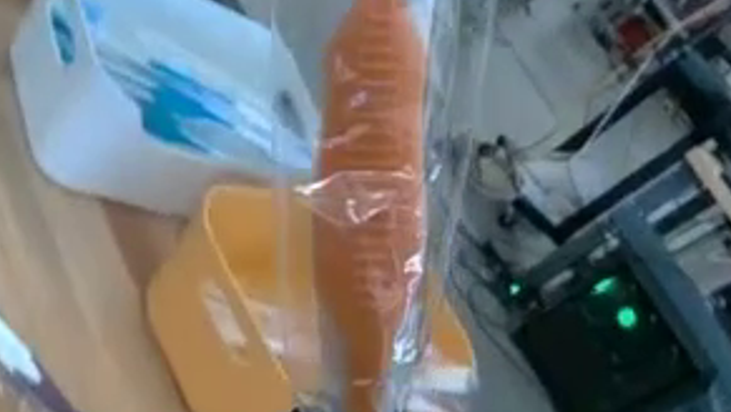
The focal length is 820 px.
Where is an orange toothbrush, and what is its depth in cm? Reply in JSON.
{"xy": [368, 234], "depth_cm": 9.4}
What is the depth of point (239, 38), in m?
0.571
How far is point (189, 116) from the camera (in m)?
0.500
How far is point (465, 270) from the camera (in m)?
3.018
